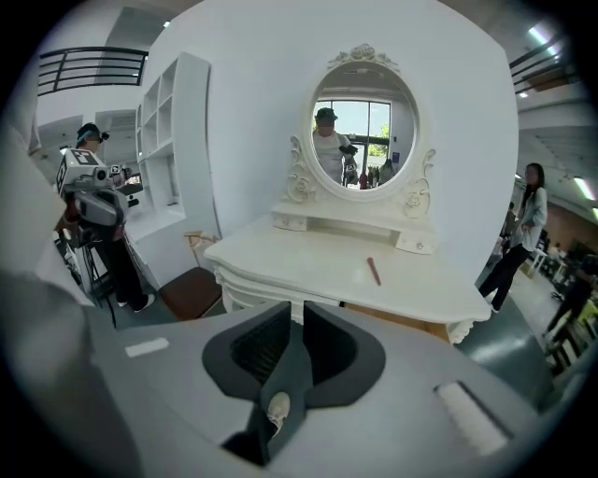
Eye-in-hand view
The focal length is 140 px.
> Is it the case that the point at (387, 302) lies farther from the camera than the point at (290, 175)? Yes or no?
no
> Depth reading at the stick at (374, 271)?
About 38.6 centimeters.
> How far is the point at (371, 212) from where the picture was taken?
57.3 centimeters, roughly.
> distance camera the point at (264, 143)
Close to 65.3 centimeters.
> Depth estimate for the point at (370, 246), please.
The point at (370, 246) sits about 51.1 centimeters away.
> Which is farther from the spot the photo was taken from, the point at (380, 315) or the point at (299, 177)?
The point at (299, 177), I'd say.
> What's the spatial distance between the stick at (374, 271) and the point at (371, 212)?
29.4 centimeters
